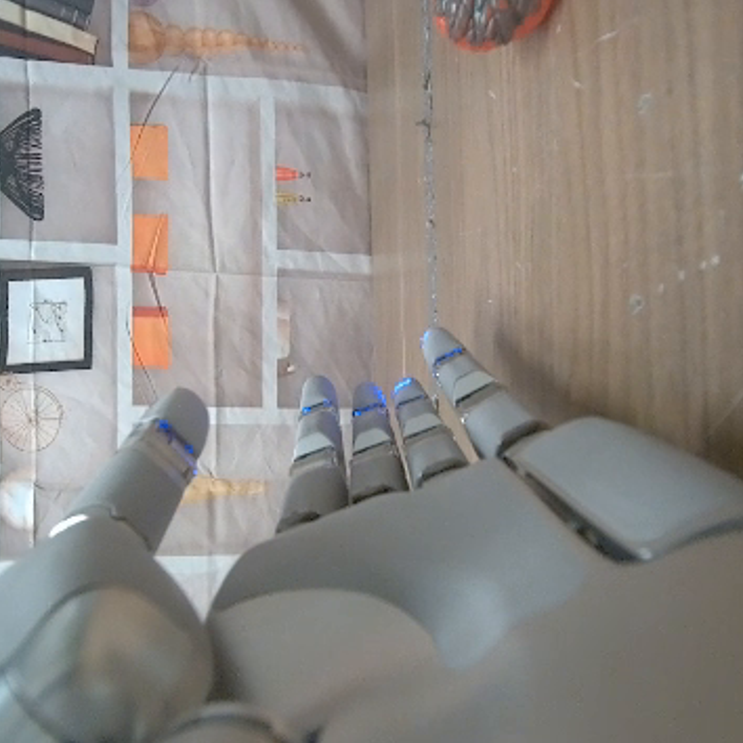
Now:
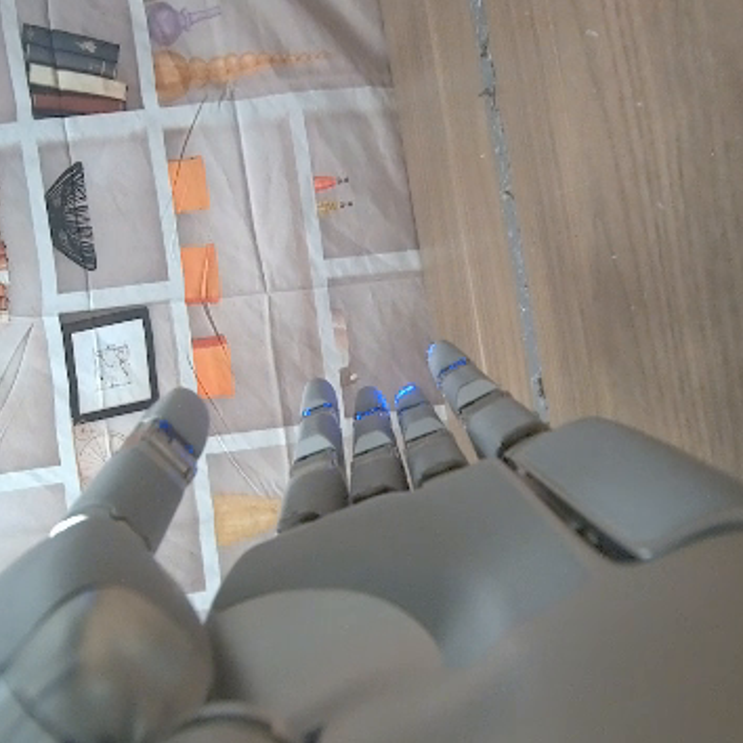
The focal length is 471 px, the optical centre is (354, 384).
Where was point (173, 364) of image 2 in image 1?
[110, 328]
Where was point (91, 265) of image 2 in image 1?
[37, 215]
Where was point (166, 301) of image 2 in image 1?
[112, 264]
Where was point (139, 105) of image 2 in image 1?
[108, 63]
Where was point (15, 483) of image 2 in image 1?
out of view
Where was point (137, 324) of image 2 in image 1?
[78, 282]
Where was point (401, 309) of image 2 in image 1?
[346, 310]
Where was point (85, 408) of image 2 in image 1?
[13, 358]
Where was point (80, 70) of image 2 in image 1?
[51, 14]
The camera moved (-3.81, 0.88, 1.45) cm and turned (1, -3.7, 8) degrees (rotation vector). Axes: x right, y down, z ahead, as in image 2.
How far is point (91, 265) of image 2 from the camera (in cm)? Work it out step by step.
In image 1: (37, 215)
Lens distortion: small, but non-square pixels can throw off triangulation
Estimated depth ≈ 51.7 cm
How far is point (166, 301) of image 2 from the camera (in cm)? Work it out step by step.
In image 1: (112, 264)
Lens distortion: small, but non-square pixels can throw off triangulation
Estimated depth ≈ 52.0 cm
